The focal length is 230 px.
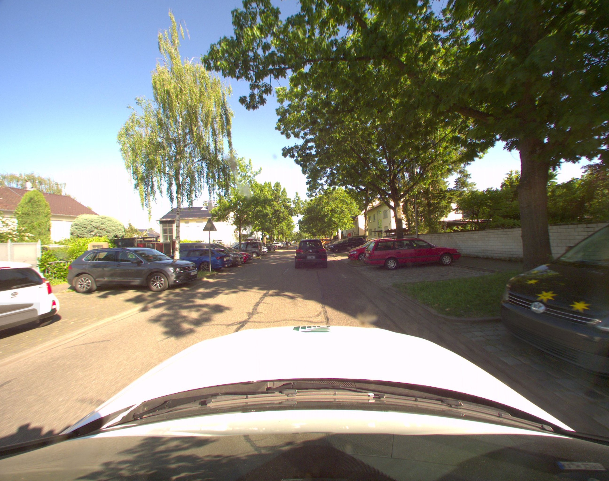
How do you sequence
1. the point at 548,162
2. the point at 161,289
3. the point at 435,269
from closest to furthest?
1. the point at 548,162
2. the point at 161,289
3. the point at 435,269

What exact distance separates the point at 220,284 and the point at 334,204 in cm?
3080

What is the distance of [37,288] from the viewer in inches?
181

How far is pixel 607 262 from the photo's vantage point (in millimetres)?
3395

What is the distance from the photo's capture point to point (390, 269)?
10934 mm

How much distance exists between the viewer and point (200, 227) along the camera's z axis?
40710 mm

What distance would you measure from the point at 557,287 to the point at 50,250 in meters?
17.7

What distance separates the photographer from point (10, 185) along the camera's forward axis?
28.7m

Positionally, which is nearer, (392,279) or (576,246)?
(576,246)

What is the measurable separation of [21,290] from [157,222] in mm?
41826

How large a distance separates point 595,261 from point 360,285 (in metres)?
5.32

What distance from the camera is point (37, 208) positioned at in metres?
16.7

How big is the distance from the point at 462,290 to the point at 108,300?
1071 cm

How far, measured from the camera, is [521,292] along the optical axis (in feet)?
9.49

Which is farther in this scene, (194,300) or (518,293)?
(194,300)

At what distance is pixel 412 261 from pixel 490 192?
6.29m

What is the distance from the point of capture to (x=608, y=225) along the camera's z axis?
3.20 metres

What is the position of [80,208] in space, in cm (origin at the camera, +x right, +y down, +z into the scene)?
(-2811, -369, 2806)

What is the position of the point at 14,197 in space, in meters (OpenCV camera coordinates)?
(-30.22, -4.26, 23.42)

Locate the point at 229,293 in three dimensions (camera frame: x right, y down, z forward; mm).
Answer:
(-2703, 1817, 7746)

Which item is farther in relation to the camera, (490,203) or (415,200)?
(415,200)

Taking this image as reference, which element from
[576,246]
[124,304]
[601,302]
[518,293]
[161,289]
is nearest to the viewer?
[601,302]

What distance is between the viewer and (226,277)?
40.5ft
